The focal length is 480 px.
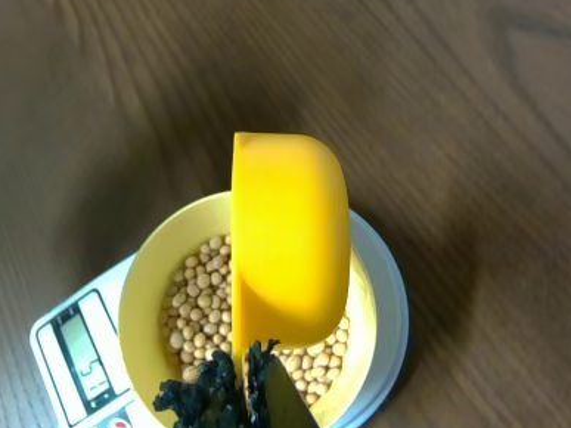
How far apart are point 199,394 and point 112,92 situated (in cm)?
33.4

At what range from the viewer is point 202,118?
345 mm

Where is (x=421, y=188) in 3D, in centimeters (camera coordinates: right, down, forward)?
(8.2, -1.6, 30.7)

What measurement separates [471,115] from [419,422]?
0.615 ft

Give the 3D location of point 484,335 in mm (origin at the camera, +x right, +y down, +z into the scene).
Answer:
(108, 67, 275)

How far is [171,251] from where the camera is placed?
0.237 m

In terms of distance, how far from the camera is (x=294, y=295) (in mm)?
116

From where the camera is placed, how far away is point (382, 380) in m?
0.243

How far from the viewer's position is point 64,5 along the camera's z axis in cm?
40.4

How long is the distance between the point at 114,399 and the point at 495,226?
0.805 feet

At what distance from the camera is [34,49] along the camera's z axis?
393 mm

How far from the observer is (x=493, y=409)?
0.262 meters

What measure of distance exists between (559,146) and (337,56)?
0.493ft

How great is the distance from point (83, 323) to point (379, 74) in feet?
0.840

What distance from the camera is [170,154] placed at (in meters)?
0.339

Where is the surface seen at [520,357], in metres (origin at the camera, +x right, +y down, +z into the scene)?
(0.124, 0.077, 0.269)

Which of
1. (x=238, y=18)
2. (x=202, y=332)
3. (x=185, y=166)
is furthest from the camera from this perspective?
(x=238, y=18)

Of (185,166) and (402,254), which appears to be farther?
(185,166)

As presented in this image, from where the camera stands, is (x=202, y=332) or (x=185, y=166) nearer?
(x=202, y=332)

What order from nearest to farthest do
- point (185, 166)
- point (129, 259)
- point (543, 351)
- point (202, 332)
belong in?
point (202, 332) < point (543, 351) < point (129, 259) < point (185, 166)

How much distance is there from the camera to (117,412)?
26.9 cm

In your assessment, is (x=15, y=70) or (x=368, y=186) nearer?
(x=368, y=186)

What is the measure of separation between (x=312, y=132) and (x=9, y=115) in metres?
0.251
